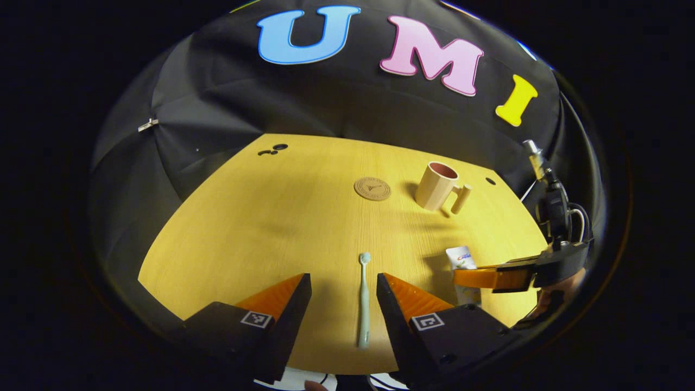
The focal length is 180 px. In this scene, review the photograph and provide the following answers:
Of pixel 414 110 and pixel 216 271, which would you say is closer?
pixel 216 271

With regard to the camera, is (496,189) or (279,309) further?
(496,189)

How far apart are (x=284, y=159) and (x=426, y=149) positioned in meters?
0.54

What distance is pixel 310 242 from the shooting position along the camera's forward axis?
0.29m

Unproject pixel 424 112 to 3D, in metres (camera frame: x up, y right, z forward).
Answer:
(0.346, 0.270, 0.493)

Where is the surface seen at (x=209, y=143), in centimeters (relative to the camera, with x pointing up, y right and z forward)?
(26.3, -56.5, 51.2)

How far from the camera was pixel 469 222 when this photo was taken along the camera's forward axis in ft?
1.25

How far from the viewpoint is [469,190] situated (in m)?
0.30

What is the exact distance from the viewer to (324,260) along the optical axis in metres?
0.26

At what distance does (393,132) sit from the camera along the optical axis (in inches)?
23.05

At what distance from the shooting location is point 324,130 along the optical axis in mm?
598

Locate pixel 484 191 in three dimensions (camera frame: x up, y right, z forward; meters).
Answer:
(0.035, 0.520, 0.513)

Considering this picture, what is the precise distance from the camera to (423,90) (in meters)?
0.42

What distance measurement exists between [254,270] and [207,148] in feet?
2.11

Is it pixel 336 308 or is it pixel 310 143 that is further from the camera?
pixel 310 143

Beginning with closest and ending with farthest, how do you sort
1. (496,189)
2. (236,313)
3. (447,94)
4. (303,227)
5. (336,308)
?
(236,313) < (336,308) < (303,227) < (447,94) < (496,189)

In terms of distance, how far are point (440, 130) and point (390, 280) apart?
0.64 metres

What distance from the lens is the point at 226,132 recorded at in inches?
20.72

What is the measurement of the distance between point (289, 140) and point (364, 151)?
0.29 m

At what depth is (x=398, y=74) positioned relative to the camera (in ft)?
1.28

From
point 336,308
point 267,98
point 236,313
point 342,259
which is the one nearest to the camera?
point 236,313

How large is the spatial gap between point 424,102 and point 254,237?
64.9 centimetres

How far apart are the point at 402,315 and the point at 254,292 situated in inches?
8.66
